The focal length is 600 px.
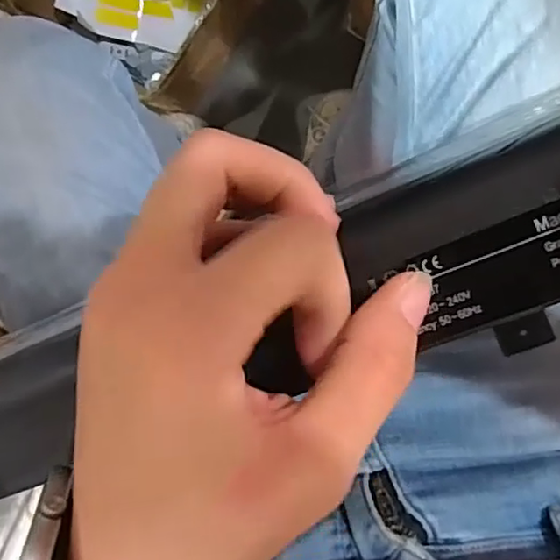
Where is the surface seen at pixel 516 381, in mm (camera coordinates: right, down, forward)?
(134, 56, 341)

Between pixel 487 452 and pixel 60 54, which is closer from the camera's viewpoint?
pixel 487 452

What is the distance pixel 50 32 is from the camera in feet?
1.259

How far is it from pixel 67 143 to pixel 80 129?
0.042ft

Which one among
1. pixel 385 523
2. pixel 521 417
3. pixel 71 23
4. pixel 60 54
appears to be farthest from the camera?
pixel 71 23

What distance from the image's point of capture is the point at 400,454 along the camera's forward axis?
328mm

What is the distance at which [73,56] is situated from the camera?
38.4cm

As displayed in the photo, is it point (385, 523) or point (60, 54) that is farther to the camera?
point (60, 54)

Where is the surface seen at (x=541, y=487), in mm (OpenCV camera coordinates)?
(133, 104, 311)

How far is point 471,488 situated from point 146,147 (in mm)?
287

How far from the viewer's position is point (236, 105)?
3.134 feet

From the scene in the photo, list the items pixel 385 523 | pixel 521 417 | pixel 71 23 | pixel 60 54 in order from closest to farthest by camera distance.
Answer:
pixel 385 523, pixel 521 417, pixel 60 54, pixel 71 23

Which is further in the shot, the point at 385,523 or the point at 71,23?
the point at 71,23

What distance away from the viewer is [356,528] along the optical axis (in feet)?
0.999

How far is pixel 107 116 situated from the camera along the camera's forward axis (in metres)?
0.370

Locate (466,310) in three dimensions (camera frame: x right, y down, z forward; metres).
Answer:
(0.052, 0.008, 0.166)

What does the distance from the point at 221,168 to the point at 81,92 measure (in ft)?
0.818

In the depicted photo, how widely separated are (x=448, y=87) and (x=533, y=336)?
19.5cm

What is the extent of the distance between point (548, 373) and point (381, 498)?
118 millimetres

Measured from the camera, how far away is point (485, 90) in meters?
0.306

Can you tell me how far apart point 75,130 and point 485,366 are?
0.913ft

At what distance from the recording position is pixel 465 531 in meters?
0.307

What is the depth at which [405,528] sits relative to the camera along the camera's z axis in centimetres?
30.1
